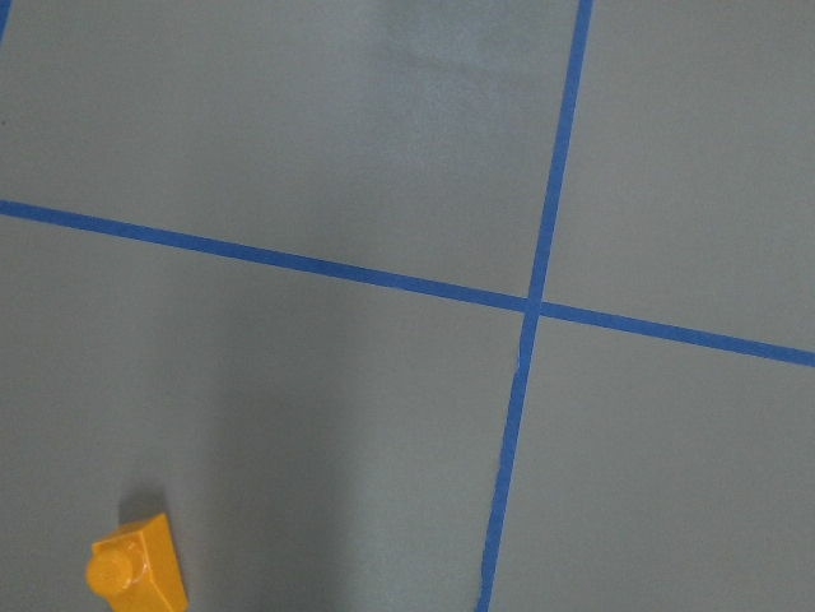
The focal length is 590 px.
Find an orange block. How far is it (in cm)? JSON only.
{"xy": [134, 571], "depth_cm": 34.3}
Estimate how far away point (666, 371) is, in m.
0.41
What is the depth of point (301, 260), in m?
0.40
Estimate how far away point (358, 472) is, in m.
0.39
